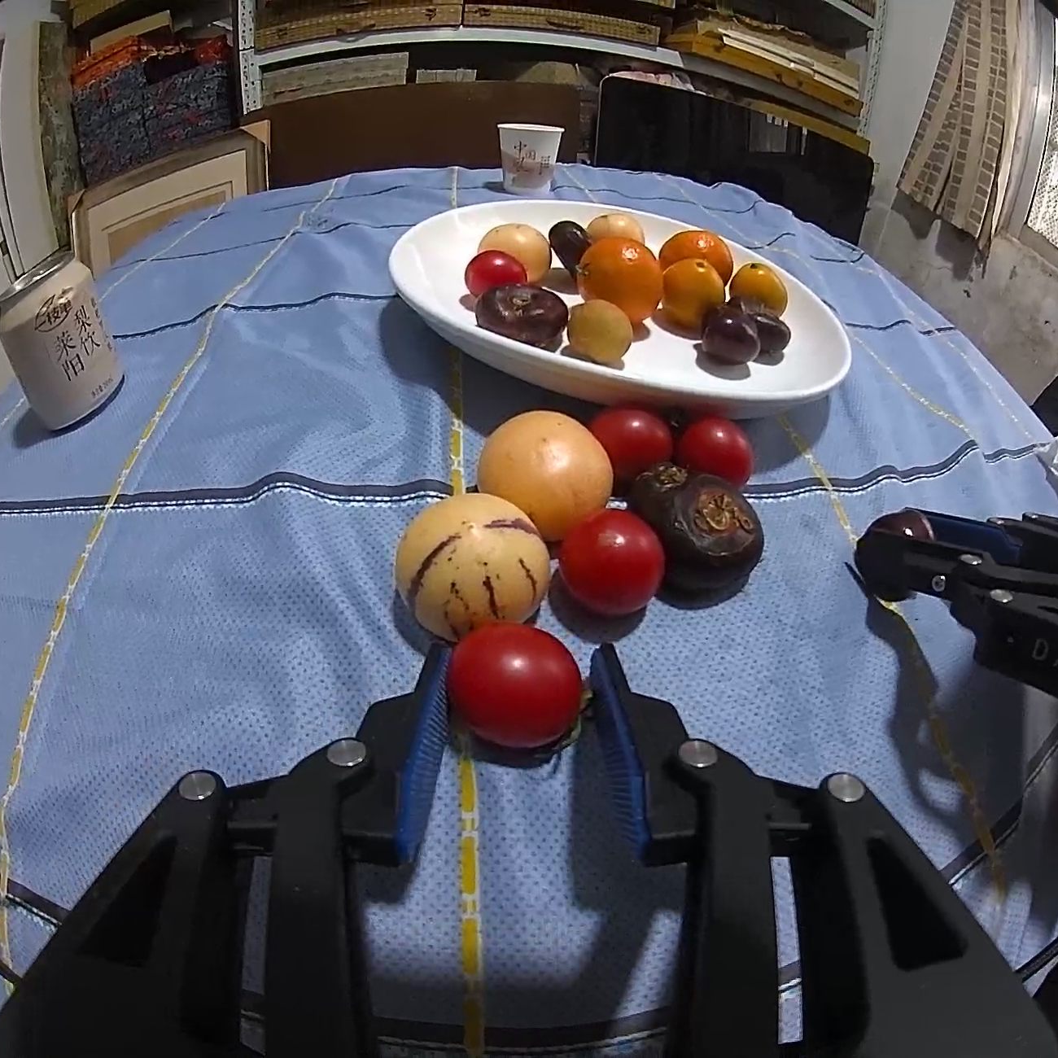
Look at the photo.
Turn the photo upside down with a half-turn. Is the cherry tomato seen at (x=714, y=446) then to the left or right of the red tomato seen at (x=511, y=677)?
1: right 2: left
2
If the image were rotated by four quarter turns, would the cherry tomato seen at (x=714, y=446) sit on the left or right?
1: left 2: right
2
Would it be accurate to say the paper cup seen at (x=529, y=148) is farther from the camera than the red tomato seen at (x=511, y=677)?
1: yes 2: no
1
Rotate this image 180 degrees: would the red tomato seen at (x=511, y=677) then appear lower than the cherry tomato seen at (x=714, y=446)?
1: yes 2: no
2
Suppose you skip the red tomato seen at (x=511, y=677) except when it is nearer the camera than the cherry tomato seen at (x=714, y=446). Do you skip the red tomato seen at (x=511, y=677)?
1: no 2: yes
1
